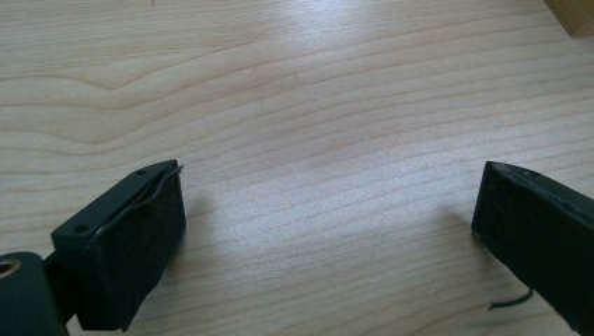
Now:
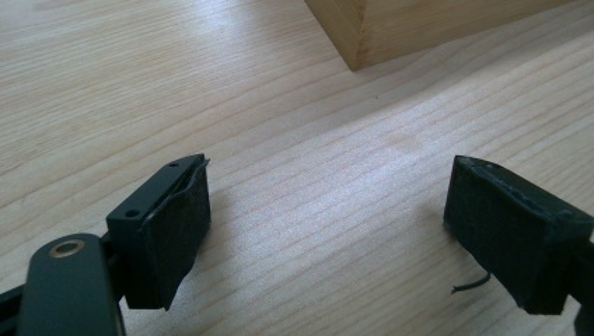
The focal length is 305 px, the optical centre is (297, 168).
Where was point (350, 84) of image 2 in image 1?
[553, 38]
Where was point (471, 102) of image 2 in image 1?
out of view
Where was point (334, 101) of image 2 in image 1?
[535, 49]
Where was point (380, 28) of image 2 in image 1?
out of view
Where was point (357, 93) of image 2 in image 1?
[560, 47]
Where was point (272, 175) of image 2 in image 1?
[472, 99]
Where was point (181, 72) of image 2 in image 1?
out of view
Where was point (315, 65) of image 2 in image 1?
[517, 14]
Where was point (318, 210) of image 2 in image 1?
[515, 137]
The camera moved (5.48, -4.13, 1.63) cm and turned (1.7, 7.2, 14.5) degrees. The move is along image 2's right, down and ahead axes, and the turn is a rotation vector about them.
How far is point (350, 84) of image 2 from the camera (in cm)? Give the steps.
Match in image 1: (553, 38)
Lens distortion: small
With the camera's turn undone = (553, 38) rotated by (-1.7, -7.2, -14.5) degrees = (457, 9)
Shift in x = 457 - 350 = 107 px
Pixels from centre = 457 - 297 = 160 px
Depth = (focal length * move right - pixels from centre * move ahead) / shift = (305 * 5.48 - 160 * 1.63) / 107 = (1671.4 - 260.8) / 107 = 1410.6 / 107 = 13.2 cm
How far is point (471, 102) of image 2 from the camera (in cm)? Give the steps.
Match in image 1: out of view, so can't triangulate
Depth by eye ≈ 12.6 cm
